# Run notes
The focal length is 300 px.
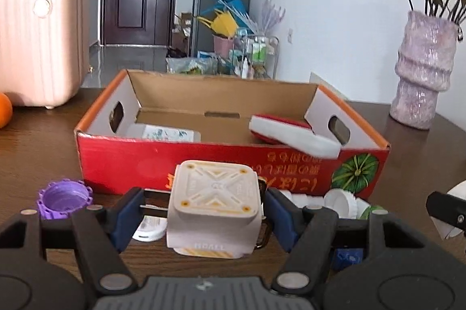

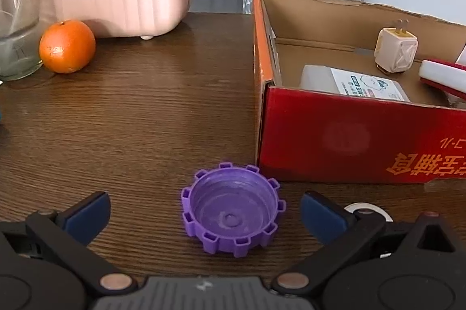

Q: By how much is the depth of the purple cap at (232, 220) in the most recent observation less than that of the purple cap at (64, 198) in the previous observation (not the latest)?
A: 11.2 centimeters
